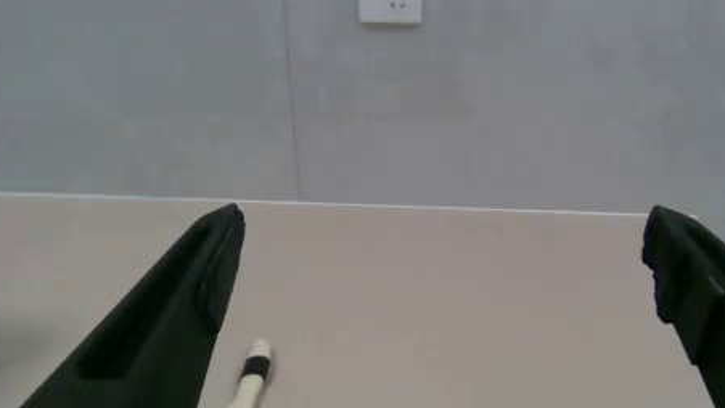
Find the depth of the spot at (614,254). 25.2 in
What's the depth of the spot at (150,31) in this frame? 31.1 in
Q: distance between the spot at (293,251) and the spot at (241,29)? 12.9 in
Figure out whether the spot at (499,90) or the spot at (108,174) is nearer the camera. the spot at (499,90)
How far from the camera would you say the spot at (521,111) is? 29.1 in
